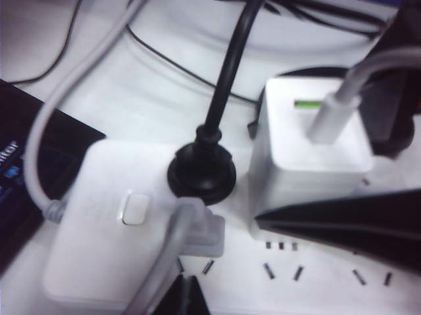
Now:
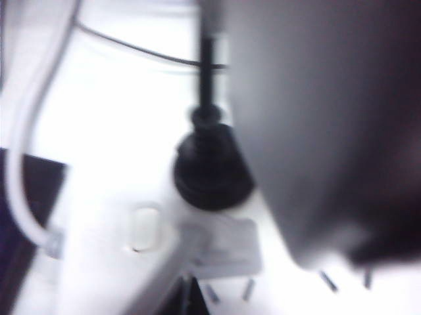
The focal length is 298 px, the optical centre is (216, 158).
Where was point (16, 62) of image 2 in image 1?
[75, 40]
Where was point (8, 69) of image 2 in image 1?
[67, 44]
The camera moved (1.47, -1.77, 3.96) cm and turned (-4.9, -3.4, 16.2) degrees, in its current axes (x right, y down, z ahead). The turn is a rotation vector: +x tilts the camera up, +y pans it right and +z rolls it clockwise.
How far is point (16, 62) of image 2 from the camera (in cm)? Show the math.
In image 1: (75, 40)
Lens distortion: small
With the camera's turn undone = (75, 40) rotated by (4.9, 3.4, -16.2) degrees = (61, 56)
Shift in x = 61 - 16 = 45 px
Pixels from centre = 61 - 216 = -155 px
Depth = (focal length · move right - pixels from centre · move ahead) / shift = (298 · 1.47 - (-155) · 3.96) / 45 = (438.06 - (-613.8)) / 45 = 1051.86 / 45 = 23.4 cm
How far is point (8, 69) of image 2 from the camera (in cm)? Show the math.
In image 1: (67, 44)
Lens distortion: small
With the camera's turn undone = (67, 44) rotated by (4.9, 3.4, -16.2) degrees = (55, 63)
Shift in x = 55 - 8 = 47 px
Pixels from centre = 55 - 216 = -161 px
Depth = (focal length · move right - pixels from centre · move ahead) / shift = (298 · 1.47 - (-161) · 3.96) / 47 = (438.06 - (-637.56)) / 47 = 1075.62 / 47 = 22.9 cm
